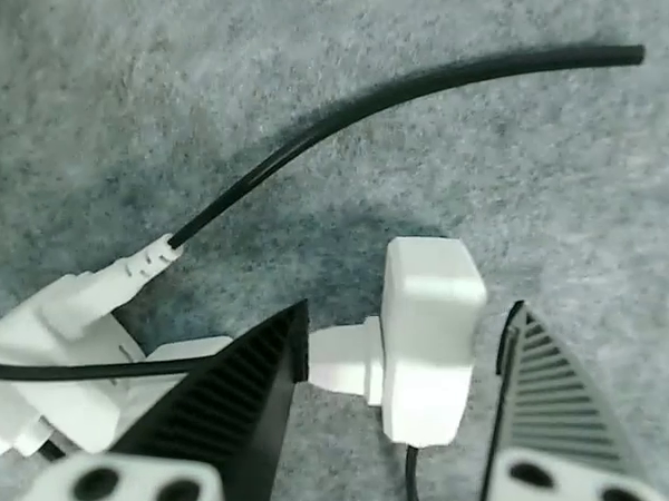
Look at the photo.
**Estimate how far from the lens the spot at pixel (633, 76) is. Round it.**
5 inches or so.

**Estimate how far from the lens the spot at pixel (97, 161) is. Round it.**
6 inches or so.

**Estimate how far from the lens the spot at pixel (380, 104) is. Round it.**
5 inches or so.

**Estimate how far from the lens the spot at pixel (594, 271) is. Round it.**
5 inches or so.

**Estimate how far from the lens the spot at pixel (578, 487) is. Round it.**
3 inches or so.

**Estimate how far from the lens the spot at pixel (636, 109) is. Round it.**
5 inches or so.

